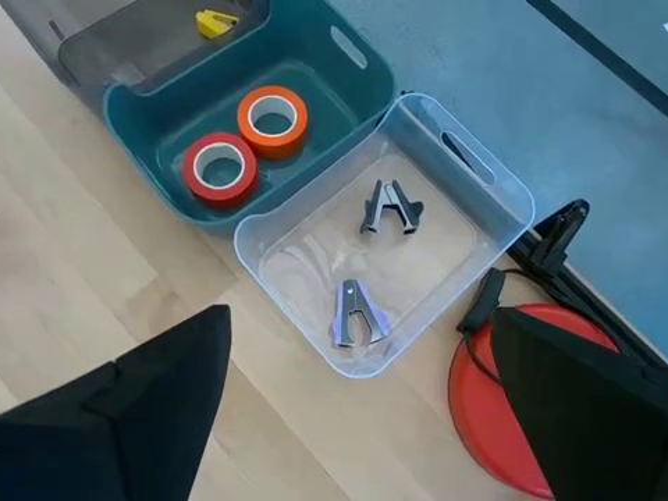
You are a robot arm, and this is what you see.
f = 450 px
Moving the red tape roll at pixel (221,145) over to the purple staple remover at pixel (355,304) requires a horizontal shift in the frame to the right.
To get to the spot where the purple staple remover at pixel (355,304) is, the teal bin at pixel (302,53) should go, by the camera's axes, 46 mm right, 229 mm down and 54 mm back.
